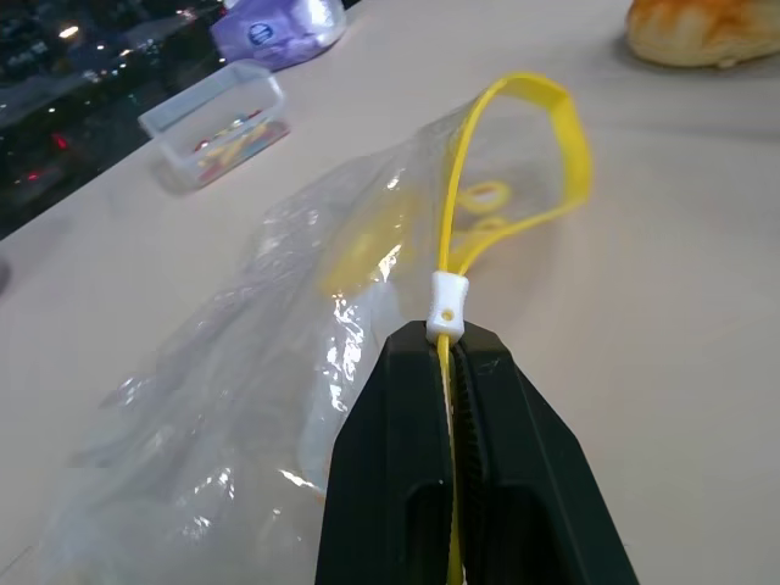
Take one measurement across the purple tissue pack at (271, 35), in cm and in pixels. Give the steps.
Physical span: about 13.1 cm
Endpoints: (212, 35), (340, 35)
Span in pixels = 340 - 212 = 128 px
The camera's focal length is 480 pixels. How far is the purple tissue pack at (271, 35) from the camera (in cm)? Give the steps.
Depth = focal length * physical span / span in pixels = 480 * 13.1 / 128 = 49.1 cm
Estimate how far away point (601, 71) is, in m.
0.26
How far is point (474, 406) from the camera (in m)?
0.07
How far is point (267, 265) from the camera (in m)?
0.24
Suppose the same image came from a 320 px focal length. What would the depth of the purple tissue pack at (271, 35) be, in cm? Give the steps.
Depth = focal length * physical span / span in pixels = 320 * 13.1 / 128 = 32.8 cm
